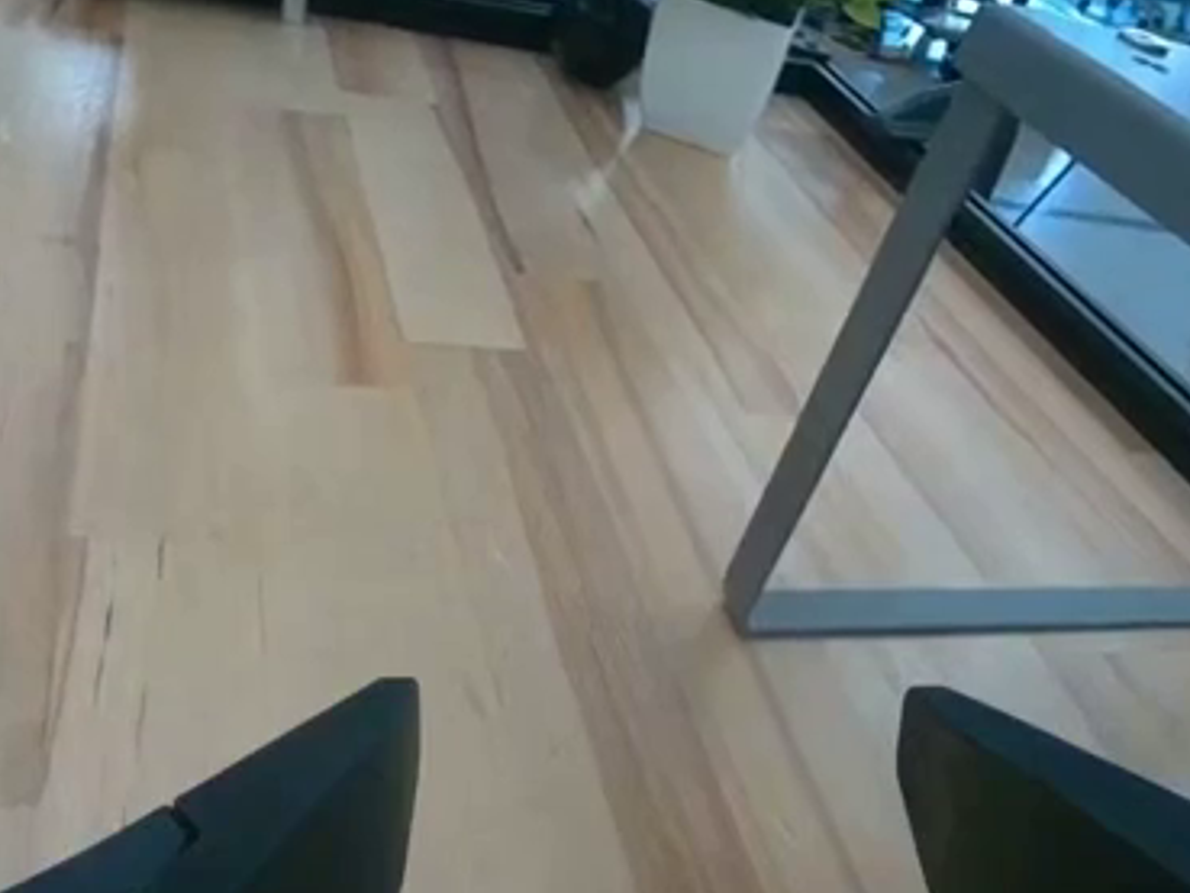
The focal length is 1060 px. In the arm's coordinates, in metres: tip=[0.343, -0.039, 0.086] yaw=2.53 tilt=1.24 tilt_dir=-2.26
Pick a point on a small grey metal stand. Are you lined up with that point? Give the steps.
Small grey metal stand: pixel (830, 407)
Spot straight below the gripper: below the picture
Gap right in the picture ≈ 0.051 m
Gap up in the picture ≈ 0.125 m
Picture right, in the arm's axes = (cos(yaw), sin(yaw)) = (cos(2.53), sin(2.53)) = (-0.819, 0.574)
Picture up, in the arm's axes = (-sin(yaw), cos(yaw)) = (-0.574, -0.819)
Move = gap right · picture right + gap up · picture up = 0.051 · (-0.819, 0.574) + 0.125 · (-0.574, -0.819) = (-0.114, -0.073) m
Goal = tip + move = (0.343, -0.039) + (-0.114, -0.073) = (0.229, -0.112) m
Length of the move = √((-0.114)² + (-0.073)²) = 0.135 m
Lined up (within 0.02 m)? 0.135 ≥ 0.02, so no
